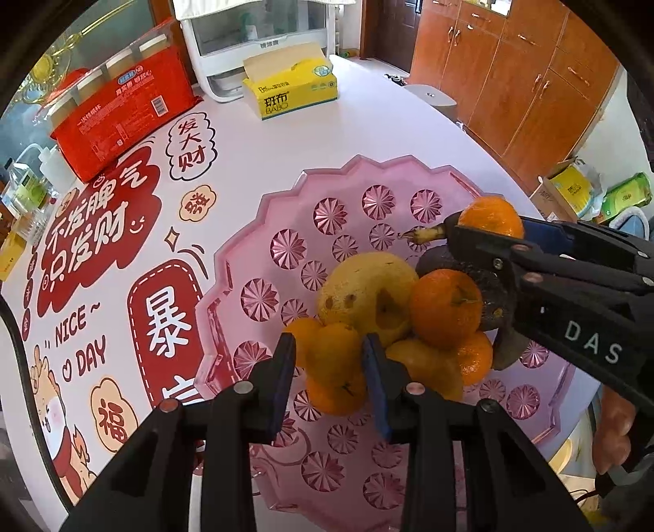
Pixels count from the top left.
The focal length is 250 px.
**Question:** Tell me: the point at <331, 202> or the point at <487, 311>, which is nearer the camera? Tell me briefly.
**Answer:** The point at <487, 311> is in front.

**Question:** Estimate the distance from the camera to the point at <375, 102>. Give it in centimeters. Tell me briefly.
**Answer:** Estimated at 34.3 centimeters.

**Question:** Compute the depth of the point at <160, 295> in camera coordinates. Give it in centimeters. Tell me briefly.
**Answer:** I'd estimate 21.3 centimeters.

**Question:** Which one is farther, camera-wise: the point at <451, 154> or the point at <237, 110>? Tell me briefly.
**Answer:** I think the point at <237, 110>.

